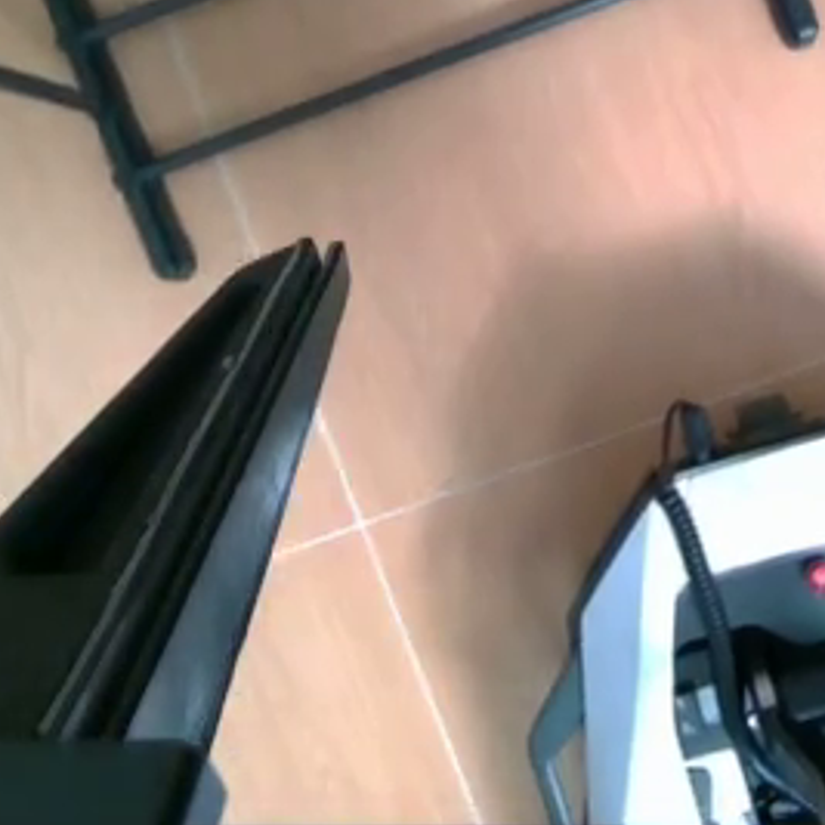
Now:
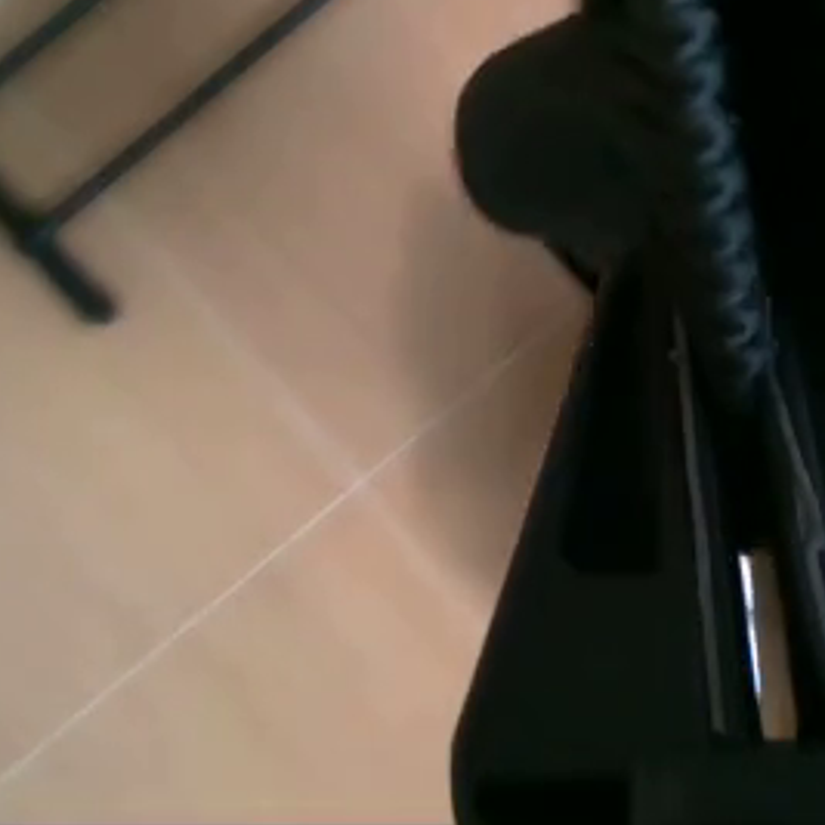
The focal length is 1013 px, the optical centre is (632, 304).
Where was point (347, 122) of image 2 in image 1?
[484, 166]
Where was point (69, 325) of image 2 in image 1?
[141, 267]
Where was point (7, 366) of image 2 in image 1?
[68, 285]
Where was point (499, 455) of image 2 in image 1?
[511, 546]
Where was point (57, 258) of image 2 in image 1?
[158, 200]
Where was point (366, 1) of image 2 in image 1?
[545, 55]
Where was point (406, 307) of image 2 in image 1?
[474, 367]
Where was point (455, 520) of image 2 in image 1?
[444, 595]
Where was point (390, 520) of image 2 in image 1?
[380, 571]
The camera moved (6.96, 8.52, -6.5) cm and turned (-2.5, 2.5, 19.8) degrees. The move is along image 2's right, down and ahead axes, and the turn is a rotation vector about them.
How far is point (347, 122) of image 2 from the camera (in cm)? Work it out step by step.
Same point in image 1: (484, 166)
Lens distortion: small
With the camera's turn undone = (484, 166) rotated by (2.5, -2.5, -19.8) degrees = (392, 187)
Shift in y = 187 - 122 = 65 px
Pixels from centre = 187 - 304 = -117 px
Depth = (focal length * move down - pixels from centre * move ahead) / shift = (1013 * 8.52 - (-117) * (-6.5)) / 65 = (8630.76 - 760.5) / 65 = 7870.26 / 65 = 121.1 cm
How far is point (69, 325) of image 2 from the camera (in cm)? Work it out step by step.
Same point in image 1: (141, 267)
Lens distortion: small
With the camera's turn undone = (141, 267) rotated by (2.5, -2.5, -19.8) degrees = (96, 402)
Shift in y = 402 - 325 = 77 px
Pixels from centre = 402 - 304 = 98 px
Depth = (focal length * move down - pixels from centre * move ahead) / shift = (1013 * 8.52 - 98 * (-6.5)) / 77 = (8630.76 - (-637)) / 77 = 9267.76 / 77 = 120.4 cm
